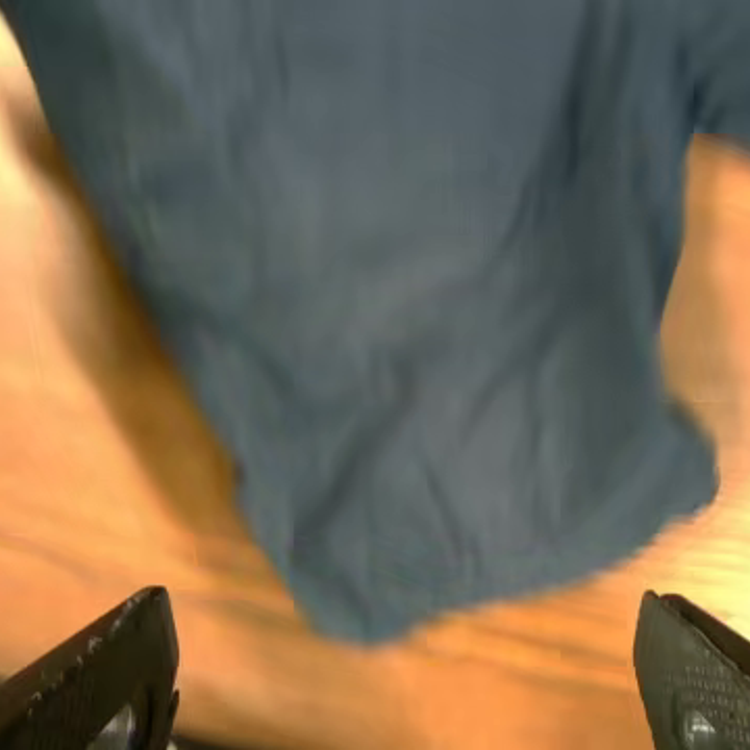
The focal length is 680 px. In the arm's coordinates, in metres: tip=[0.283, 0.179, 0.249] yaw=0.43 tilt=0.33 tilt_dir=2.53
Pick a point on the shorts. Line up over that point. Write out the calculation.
Shorts: at (428, 271)
Spot straight below the gripper: (507, 368)
Error right in the image ≈ -0.043 m
Error up in the image ≈ 0.050 m
Image right, in the arm's axes = (cos(yaw), sin(yaw)) = (cos(0.43), sin(0.43)) = (0.909, 0.417)
Image up, in the arm's axes = (-sin(yaw), cos(yaw)) = (-0.417, 0.909)
Move = error right × image right + error up × image up = -0.043 × (0.909, 0.417) + 0.050 × (-0.417, 0.909) = (-0.060, 0.028) m
New position = tip + move = (0.283, 0.179) + (-0.060, 0.028) = (0.223, 0.207) m
Distance to move = √((-0.060)² + 0.028²) = 0.066 m
Lined up already (within 0.02 m)? 0.066 ≥ 0.02, so no
